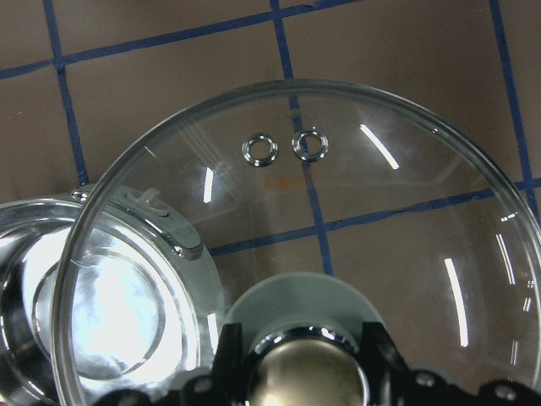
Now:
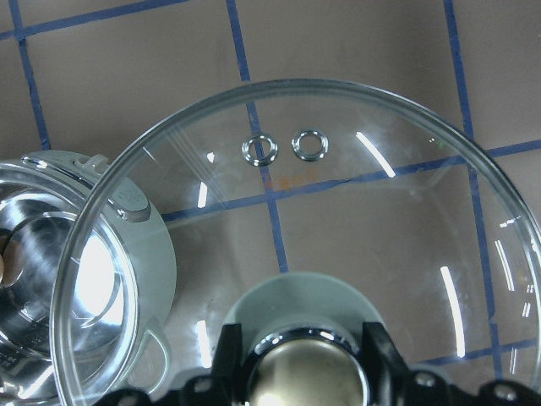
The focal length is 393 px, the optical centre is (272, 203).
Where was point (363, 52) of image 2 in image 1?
[415, 78]
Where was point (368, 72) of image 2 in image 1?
[420, 99]
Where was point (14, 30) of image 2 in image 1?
[53, 59]
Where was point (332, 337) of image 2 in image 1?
moved
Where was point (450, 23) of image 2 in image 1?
[502, 49]
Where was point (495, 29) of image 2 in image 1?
out of view
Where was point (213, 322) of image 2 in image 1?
hidden
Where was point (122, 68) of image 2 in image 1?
[166, 97]
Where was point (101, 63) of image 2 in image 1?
[144, 91]
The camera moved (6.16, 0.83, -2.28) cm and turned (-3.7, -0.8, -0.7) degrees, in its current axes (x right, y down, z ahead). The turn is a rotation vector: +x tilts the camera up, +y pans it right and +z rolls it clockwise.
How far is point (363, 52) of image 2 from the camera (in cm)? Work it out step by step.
Same point in image 1: (415, 78)
Lens distortion: small
With the camera's turn undone = (415, 78) rotated by (3.7, 0.8, 0.7) degrees = (426, 51)
Disparity in x = 426 - 363 = 63 px
Pixels from centre = 426 - 272 = 154 px
Depth = (focal length · move right - pixels from centre · move ahead) / disparity = (393 · 6.16 - 154 · (-2.28)) / 63 = (2420.88 - (-351.12)) / 63 = 2772 / 63 = 44.0 cm
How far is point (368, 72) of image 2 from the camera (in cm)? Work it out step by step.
Same point in image 1: (420, 99)
Lens distortion: small
With the camera's turn undone = (420, 99) rotated by (3.7, 0.8, 0.7) degrees = (431, 73)
Disparity in x = 431 - 368 = 63 px
Pixels from centre = 431 - 272 = 159 px
Depth = (focal length · move right - pixels from centre · move ahead) / disparity = (393 · 6.16 - 159 · (-2.28)) / 63 = (2420.88 - (-362.52)) / 63 = 2783.4 / 63 = 44.2 cm
